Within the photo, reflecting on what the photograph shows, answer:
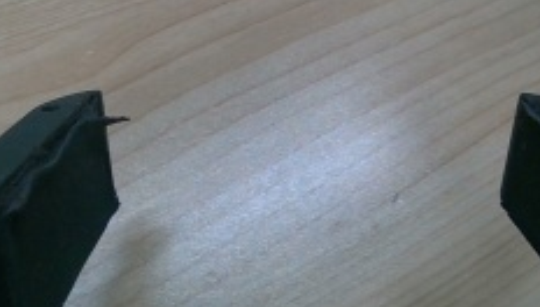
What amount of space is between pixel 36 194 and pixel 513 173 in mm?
83

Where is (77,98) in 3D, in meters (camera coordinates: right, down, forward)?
(-0.034, -0.010, 0.091)

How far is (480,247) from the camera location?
128mm

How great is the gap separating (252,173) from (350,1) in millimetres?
68

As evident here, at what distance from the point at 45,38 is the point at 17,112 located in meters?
0.03

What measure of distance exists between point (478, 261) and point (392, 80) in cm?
5.6

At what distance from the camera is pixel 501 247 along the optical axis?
12.8 centimetres

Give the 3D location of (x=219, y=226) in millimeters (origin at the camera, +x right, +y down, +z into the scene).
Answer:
(-12, 18, 126)

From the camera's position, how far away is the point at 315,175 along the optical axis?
0.437 ft

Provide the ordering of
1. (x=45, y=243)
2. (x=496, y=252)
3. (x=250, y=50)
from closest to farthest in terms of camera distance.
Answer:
1. (x=45, y=243)
2. (x=496, y=252)
3. (x=250, y=50)

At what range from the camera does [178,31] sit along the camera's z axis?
0.15 metres

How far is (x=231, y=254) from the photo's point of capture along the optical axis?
12.3cm

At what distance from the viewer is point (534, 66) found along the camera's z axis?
6.07 inches

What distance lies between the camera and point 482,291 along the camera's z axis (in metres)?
0.12

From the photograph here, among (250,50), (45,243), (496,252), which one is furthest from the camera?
(250,50)

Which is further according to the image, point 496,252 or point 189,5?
point 189,5

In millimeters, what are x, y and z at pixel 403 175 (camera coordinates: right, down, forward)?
(36, 6, 135)

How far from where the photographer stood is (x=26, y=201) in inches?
2.76

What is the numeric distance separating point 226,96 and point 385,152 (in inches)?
1.83

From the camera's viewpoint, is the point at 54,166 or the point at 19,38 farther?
the point at 19,38

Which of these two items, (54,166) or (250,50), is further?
(250,50)

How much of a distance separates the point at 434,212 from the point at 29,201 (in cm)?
9.7

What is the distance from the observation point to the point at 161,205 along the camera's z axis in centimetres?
12.7
